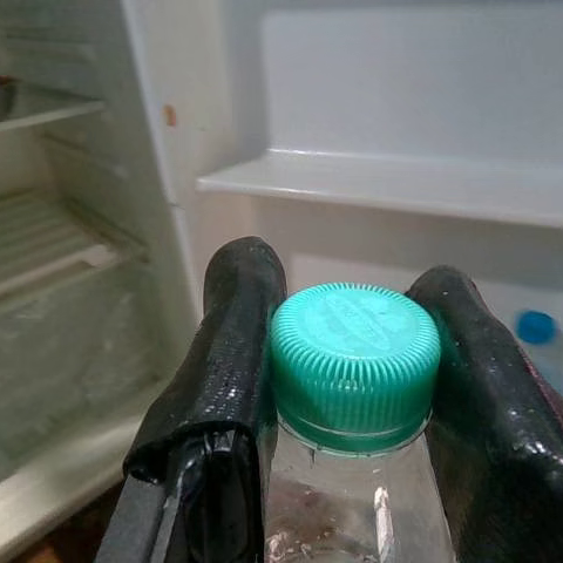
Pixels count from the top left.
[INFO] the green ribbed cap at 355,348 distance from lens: 0.07 m
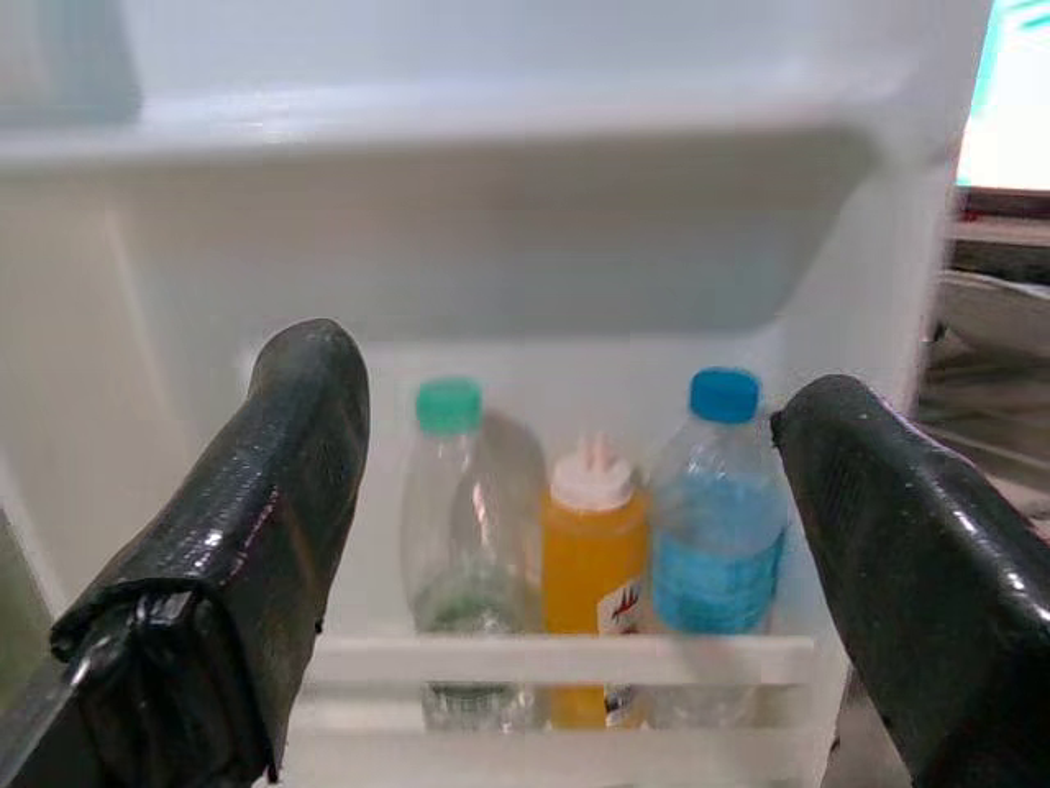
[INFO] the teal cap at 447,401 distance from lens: 0.29 m
